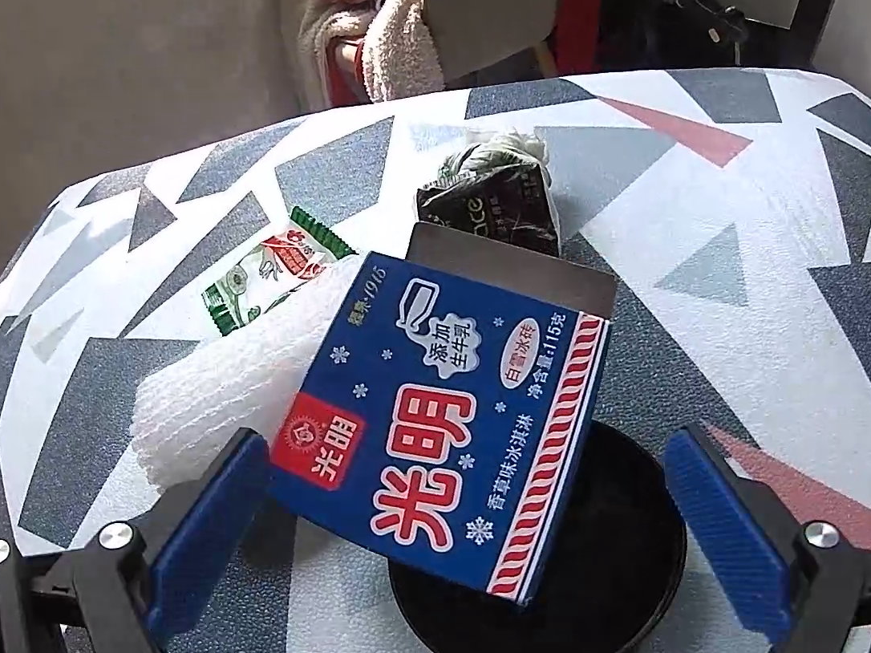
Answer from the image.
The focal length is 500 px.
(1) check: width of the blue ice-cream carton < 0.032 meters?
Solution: No.
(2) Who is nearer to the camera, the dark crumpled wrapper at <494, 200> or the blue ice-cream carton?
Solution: blue ice-cream carton
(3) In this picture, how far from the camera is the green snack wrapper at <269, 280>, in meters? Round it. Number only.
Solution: 0.24
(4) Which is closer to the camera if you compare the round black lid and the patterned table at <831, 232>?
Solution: round black lid
